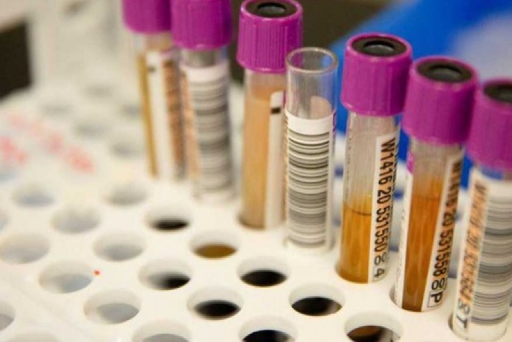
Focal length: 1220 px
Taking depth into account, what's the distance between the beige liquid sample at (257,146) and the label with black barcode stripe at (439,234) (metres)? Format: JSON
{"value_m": 0.059}
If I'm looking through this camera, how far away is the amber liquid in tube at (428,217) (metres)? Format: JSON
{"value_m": 0.286}
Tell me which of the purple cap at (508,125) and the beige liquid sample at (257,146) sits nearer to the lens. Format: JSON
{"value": "purple cap"}
